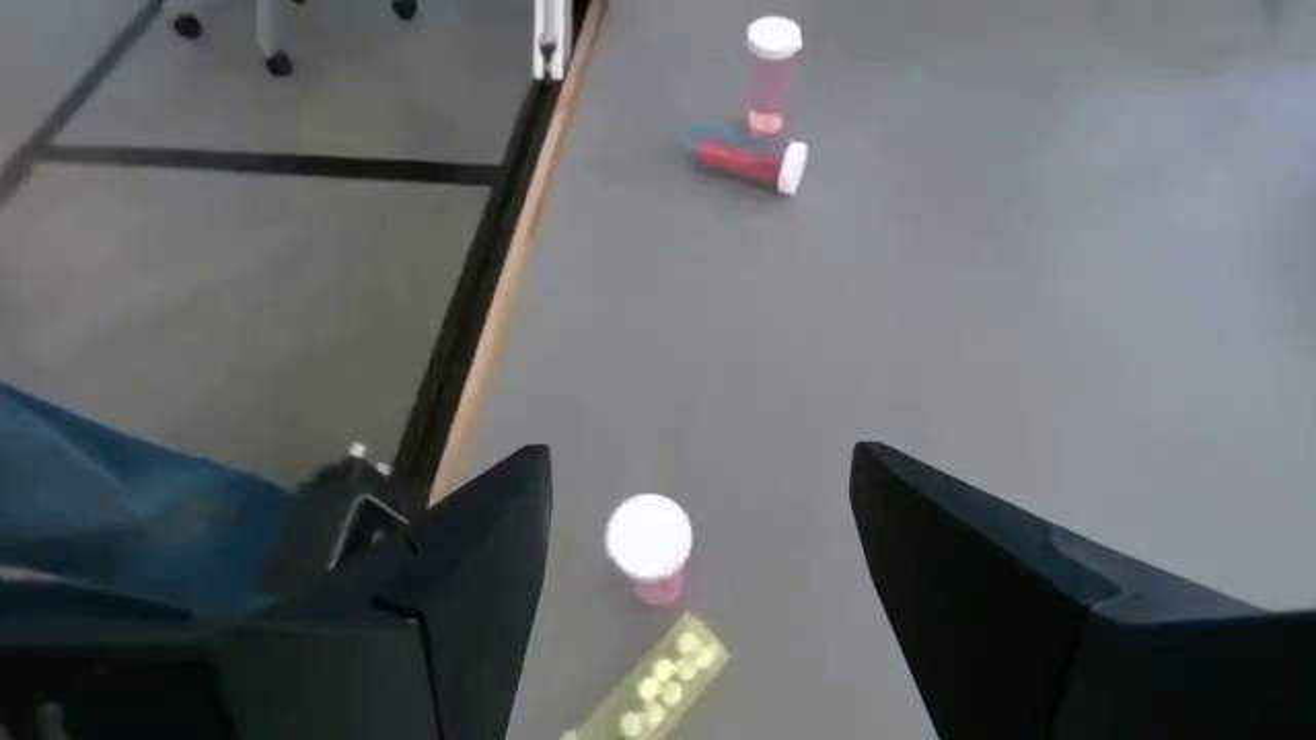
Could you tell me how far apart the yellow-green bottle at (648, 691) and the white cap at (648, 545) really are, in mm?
About 65 mm apart.
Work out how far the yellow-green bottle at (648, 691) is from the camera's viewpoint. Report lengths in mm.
Its depth is about 231 mm.
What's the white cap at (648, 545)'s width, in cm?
My estimate is 2.7 cm.
